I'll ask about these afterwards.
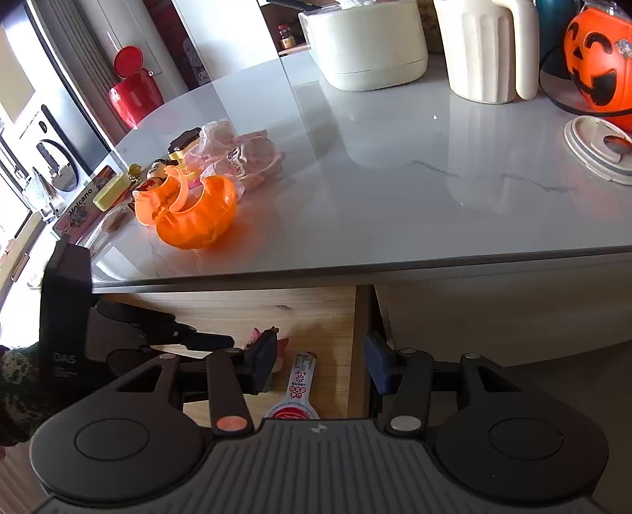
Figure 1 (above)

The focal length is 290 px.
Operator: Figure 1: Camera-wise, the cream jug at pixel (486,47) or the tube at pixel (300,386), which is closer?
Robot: the cream jug
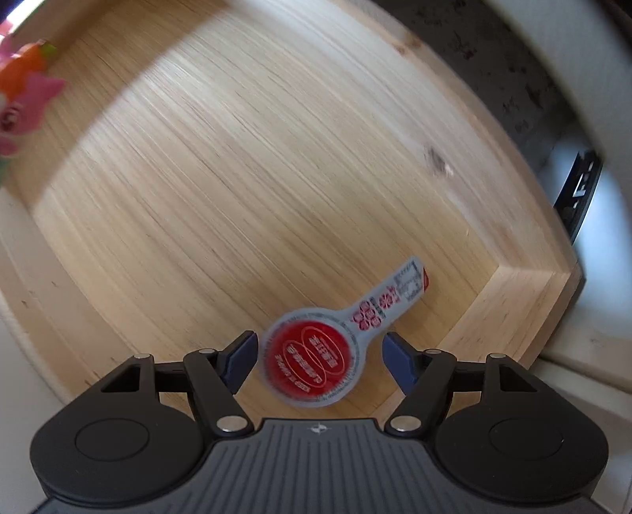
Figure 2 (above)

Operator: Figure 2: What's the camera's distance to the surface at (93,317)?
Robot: 15.6 centimetres
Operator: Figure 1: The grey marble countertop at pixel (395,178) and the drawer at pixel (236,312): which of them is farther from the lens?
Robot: the drawer
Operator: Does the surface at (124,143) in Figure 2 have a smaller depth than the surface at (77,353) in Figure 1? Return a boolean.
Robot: false
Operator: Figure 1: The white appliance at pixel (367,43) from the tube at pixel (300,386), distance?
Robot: 35.7 centimetres
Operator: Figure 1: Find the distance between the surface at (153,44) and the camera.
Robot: 113.3 centimetres
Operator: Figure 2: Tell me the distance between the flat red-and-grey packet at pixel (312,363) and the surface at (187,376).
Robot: 7.4 centimetres
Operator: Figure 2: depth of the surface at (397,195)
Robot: 17.5 centimetres
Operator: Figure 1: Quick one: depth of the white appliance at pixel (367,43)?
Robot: 23.1 centimetres
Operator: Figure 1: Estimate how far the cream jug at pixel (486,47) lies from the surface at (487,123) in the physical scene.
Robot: 7.3 centimetres
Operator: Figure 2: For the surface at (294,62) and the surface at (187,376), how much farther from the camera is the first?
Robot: 8.3 centimetres
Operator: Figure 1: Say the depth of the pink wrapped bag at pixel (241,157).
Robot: 21.2 centimetres
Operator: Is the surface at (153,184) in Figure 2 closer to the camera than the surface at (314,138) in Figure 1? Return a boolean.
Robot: true
